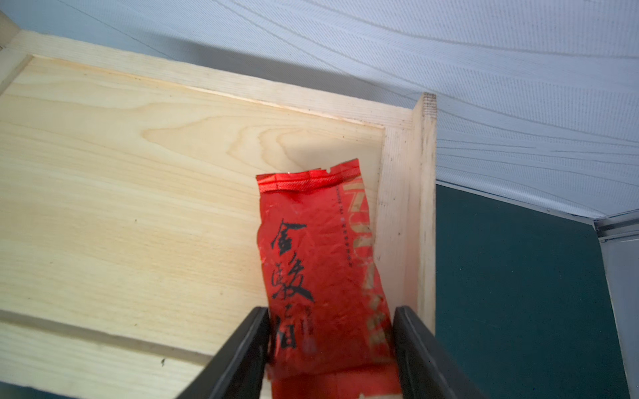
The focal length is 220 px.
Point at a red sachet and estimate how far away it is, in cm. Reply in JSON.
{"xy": [307, 346], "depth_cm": 8.3}
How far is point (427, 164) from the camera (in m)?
0.130
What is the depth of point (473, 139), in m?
0.312
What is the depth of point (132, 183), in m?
0.134
